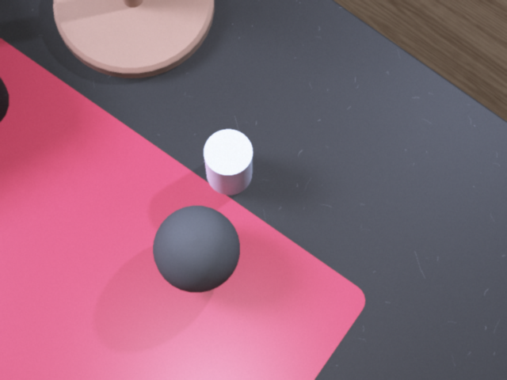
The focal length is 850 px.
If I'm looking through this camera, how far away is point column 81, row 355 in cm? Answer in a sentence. Relative to the camera, point column 81, row 355 sits at a depth of 56.1 centimetres.
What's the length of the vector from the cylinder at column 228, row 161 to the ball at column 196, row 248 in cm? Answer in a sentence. The actual distance between the cylinder at column 228, row 161 and the ball at column 196, row 248 is close to 6.6 centimetres.
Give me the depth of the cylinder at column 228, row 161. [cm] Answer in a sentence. The cylinder at column 228, row 161 lies at roughly 55.8 centimetres from the camera.
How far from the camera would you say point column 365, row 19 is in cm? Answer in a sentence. The estimated depth of point column 365, row 19 from the camera is 164.3 centimetres.
